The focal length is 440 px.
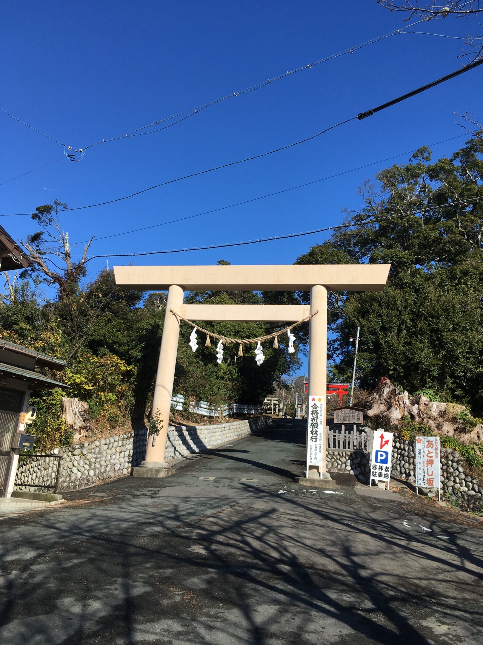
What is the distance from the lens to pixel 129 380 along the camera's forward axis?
16.1m

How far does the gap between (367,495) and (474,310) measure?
10.8 metres

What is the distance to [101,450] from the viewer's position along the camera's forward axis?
12320 millimetres

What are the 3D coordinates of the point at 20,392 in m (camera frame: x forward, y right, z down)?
(9.76, -4.87, 1.53)

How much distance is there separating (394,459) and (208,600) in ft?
38.7

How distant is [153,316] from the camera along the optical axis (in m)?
22.4

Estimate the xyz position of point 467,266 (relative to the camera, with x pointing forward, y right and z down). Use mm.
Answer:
(21578, 11004, -2717)

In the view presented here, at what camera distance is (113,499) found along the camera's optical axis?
31.0 feet

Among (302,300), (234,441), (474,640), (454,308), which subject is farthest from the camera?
(302,300)

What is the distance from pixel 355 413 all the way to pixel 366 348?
239 inches

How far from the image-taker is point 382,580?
5398 mm

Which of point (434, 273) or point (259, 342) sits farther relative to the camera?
point (434, 273)

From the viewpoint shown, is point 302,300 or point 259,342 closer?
point 259,342

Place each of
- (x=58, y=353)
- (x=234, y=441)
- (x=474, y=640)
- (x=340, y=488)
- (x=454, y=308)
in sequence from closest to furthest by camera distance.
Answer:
1. (x=474, y=640)
2. (x=340, y=488)
3. (x=58, y=353)
4. (x=454, y=308)
5. (x=234, y=441)

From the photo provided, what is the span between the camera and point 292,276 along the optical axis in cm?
1352

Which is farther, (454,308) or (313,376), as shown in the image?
(454,308)

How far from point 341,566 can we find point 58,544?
373cm

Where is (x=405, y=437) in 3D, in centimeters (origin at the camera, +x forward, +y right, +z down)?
(1472, 543, 381)

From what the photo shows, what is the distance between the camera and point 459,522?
33.3ft

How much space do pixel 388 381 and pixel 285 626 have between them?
13.9m

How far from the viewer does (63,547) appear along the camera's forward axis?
574cm

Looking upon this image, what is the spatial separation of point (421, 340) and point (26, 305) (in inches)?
632

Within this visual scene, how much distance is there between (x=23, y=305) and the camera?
1745 centimetres
